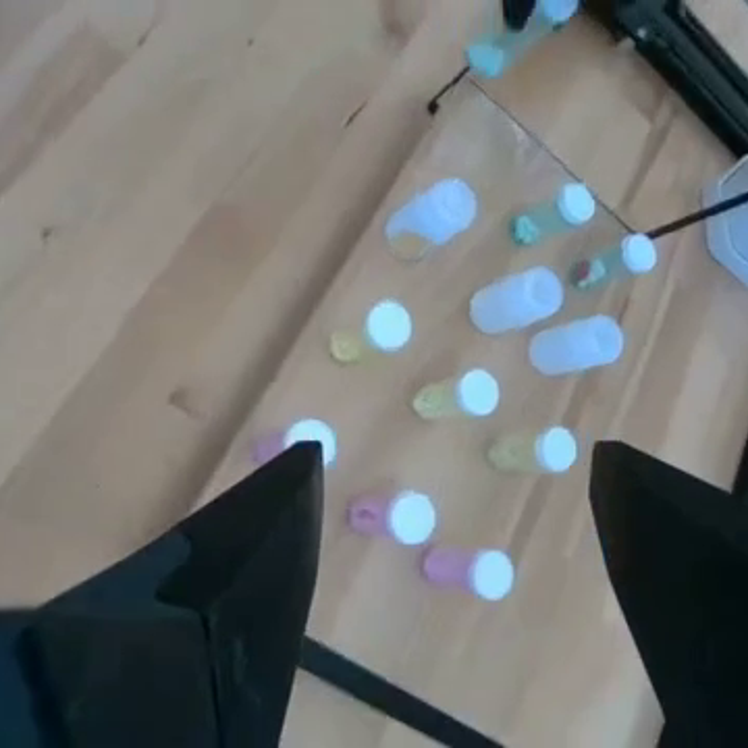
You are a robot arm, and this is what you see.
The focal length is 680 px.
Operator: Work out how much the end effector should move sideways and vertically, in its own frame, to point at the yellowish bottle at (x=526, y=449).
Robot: Right: 75 millimeters, down: 138 millimeters.
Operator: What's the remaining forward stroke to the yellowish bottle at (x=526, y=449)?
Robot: Roughly 279 millimeters.
